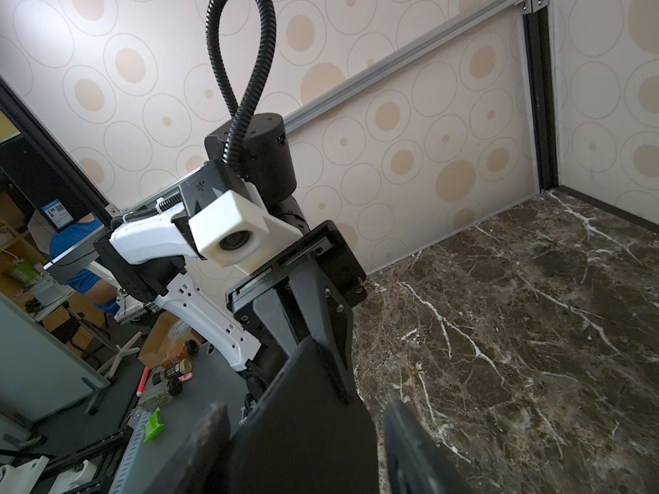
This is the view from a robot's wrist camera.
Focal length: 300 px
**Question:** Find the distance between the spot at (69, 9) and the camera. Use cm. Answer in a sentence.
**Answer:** Seen from the camera, the spot at (69, 9) lies at a depth of 52.5 centimeters.

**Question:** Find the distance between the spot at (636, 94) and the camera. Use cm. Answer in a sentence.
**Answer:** Seen from the camera, the spot at (636, 94) lies at a depth of 55.3 centimeters.

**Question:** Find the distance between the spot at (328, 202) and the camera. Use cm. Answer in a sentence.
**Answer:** Seen from the camera, the spot at (328, 202) lies at a depth of 78.0 centimeters.

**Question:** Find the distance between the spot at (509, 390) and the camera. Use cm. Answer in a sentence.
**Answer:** Seen from the camera, the spot at (509, 390) lies at a depth of 47.3 centimeters.

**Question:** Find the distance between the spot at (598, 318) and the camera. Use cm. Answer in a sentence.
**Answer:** Seen from the camera, the spot at (598, 318) lies at a depth of 50.3 centimeters.

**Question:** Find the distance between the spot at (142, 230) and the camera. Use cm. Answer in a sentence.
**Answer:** Seen from the camera, the spot at (142, 230) lies at a depth of 36.9 centimeters.

